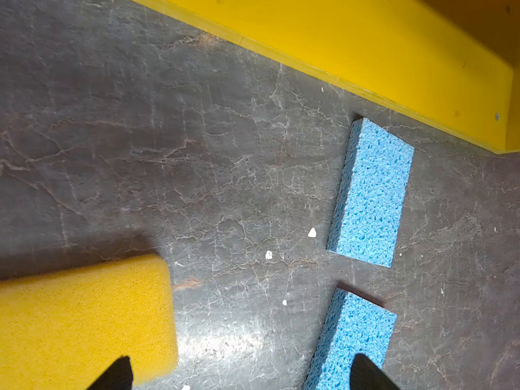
If the gripper moved a little to the left in this view, would it get closer to the blue sponge at <362, 234>?
a) yes b) no
Answer: b
Which is safer from a crop that removes the bottom part of the photo, the blue sponge at <362, 234> or the thick yellow sponge at <22, 339>?
a) the blue sponge b) the thick yellow sponge
Answer: a
Would a gripper nudging the thick yellow sponge at <22, 339> straight to the image's vertical midline push it right or left?
a) right b) left
Answer: a
If image x increased to the left instead, would the x of the blue sponge at <362, 234> minus the x of the thick yellow sponge at <22, 339> be negative or positive?
a) negative b) positive
Answer: a
If pixel rows were numbered from the bottom of the photo upward, which of the thick yellow sponge at <22, 339> or the blue sponge at <362, 234> would sit on a higher-numbered row?
a) the blue sponge b) the thick yellow sponge
Answer: a
